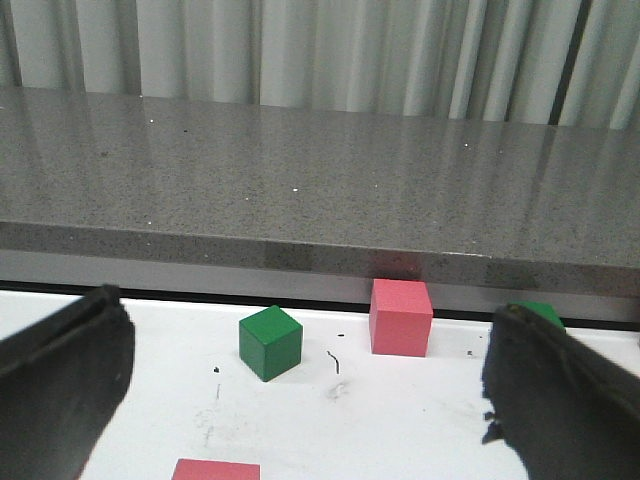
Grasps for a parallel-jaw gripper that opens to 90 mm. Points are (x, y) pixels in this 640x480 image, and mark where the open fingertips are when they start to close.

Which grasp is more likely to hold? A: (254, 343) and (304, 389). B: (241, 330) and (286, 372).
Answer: B

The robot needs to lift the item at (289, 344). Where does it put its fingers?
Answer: [[235, 336], [305, 360]]

